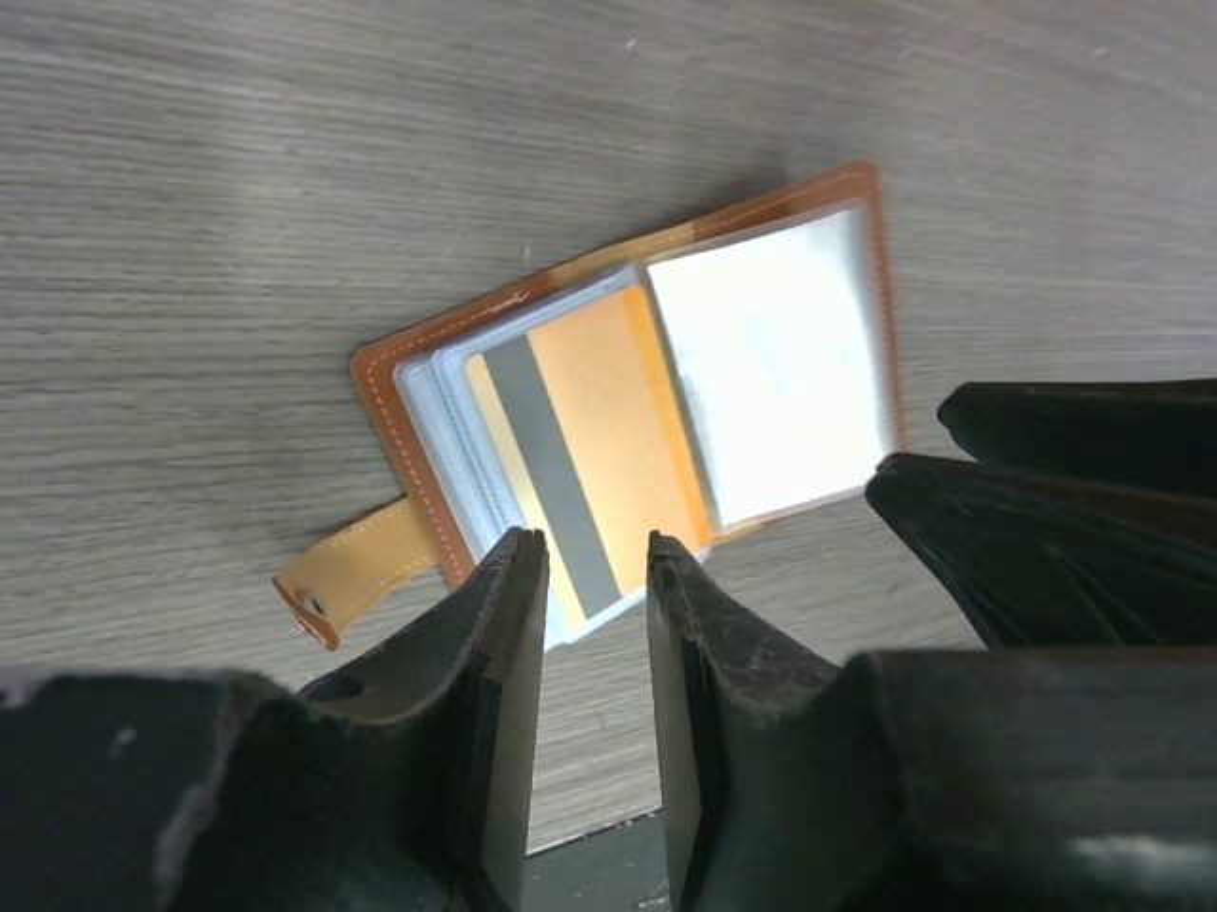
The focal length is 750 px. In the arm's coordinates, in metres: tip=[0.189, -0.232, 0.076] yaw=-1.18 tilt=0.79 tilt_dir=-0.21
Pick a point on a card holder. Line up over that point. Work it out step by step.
Card holder: pixel (442, 536)
Going straight down, the gripper lands at: (491, 485)
Gap right in the image ≈ -0.011 m
Gap up in the image ≈ -0.015 m
Image right, in the arm's axes = (cos(yaw), sin(yaw)) = (cos(-1.18), sin(-1.18)) = (0.381, -0.925)
Image up, in the arm's axes = (-sin(yaw), cos(yaw)) = (0.925, 0.381)
Move = gap right × image right + gap up × image up = -0.011 × (0.381, -0.925) + (-0.015) × (0.925, 0.381) = (-0.018, 0.004) m
New position = tip + move = (0.189, -0.232) + (-0.018, 0.004) = (0.171, -0.228) m
Length of the move = √((-0.018)² + 0.004²) = 0.018 m
Lined up before moving (within 0.02 m)? 0.018 < 0.02, so yes
